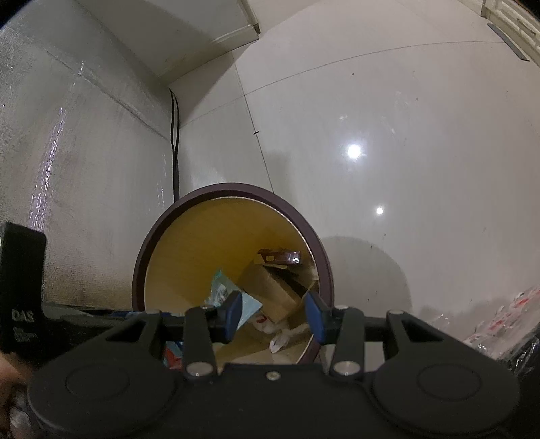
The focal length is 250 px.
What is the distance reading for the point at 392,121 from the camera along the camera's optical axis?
51.7cm

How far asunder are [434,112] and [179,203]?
616mm

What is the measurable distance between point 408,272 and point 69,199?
0.63 metres

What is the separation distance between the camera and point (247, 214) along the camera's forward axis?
34.2 cm

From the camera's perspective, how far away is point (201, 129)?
0.68 metres

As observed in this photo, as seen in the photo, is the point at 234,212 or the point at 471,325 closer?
the point at 234,212

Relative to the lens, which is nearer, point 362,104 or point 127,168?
point 127,168

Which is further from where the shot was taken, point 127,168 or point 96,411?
point 127,168

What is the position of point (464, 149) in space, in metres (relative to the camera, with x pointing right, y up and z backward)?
(0.447, 0.203, -0.447)

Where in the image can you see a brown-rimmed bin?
(324, 257)

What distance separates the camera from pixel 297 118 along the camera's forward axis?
0.59 metres

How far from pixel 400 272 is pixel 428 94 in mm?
480

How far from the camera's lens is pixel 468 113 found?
45.6 cm

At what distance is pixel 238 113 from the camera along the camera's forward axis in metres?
0.66

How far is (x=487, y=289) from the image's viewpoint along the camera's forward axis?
1.215ft

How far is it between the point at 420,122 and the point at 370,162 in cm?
18.4

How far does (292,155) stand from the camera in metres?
0.57

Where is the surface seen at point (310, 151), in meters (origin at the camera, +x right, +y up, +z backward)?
(0.081, 0.195, -0.563)
